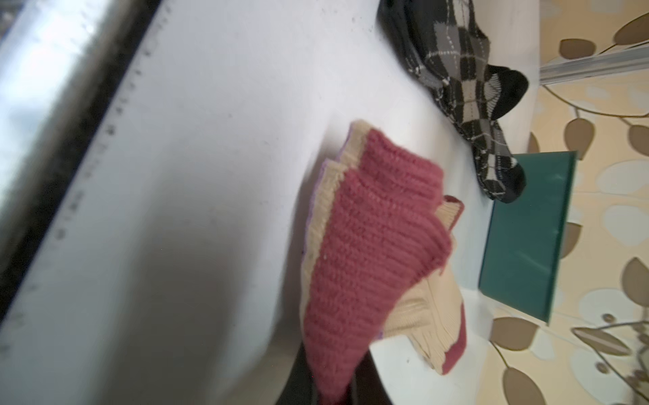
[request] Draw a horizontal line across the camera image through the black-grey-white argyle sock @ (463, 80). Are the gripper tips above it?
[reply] No
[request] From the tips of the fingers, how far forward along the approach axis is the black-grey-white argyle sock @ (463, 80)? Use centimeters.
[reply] 13.3 centimeters
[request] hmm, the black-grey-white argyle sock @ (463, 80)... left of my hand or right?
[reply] Right
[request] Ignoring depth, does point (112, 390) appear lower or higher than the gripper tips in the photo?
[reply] Lower
